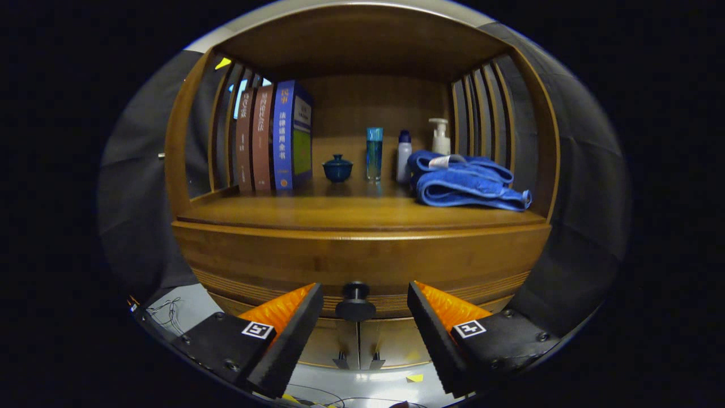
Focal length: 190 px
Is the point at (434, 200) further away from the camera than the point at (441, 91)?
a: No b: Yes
a

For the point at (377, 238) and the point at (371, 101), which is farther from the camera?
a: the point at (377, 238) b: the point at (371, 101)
b

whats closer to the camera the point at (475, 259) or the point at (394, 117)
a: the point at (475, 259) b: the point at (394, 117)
a

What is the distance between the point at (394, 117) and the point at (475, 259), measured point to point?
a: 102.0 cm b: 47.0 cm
b

